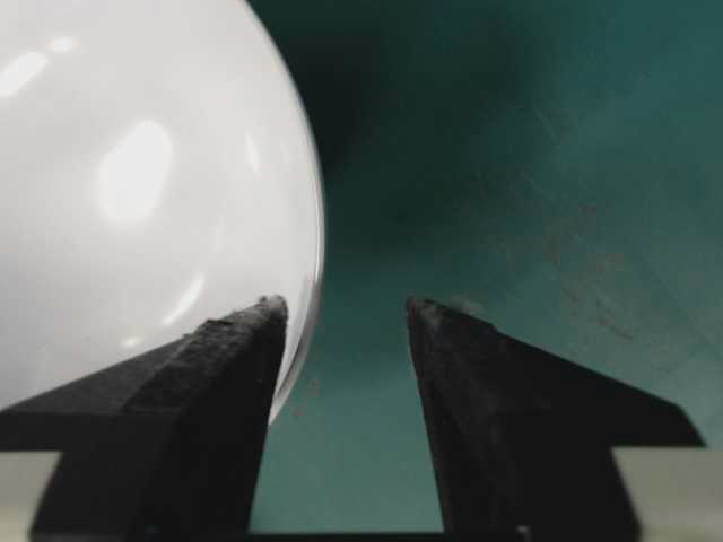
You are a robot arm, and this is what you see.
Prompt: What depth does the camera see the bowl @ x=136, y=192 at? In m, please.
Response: About 0.21 m.

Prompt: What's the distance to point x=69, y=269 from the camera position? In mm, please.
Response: About 221 mm.

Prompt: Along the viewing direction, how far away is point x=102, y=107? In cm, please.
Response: About 21 cm.

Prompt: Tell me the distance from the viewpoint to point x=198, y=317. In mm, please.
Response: About 212 mm.

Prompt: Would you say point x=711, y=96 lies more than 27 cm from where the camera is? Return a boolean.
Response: False

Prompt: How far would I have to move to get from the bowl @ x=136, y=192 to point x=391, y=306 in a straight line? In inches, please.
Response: About 3 in.

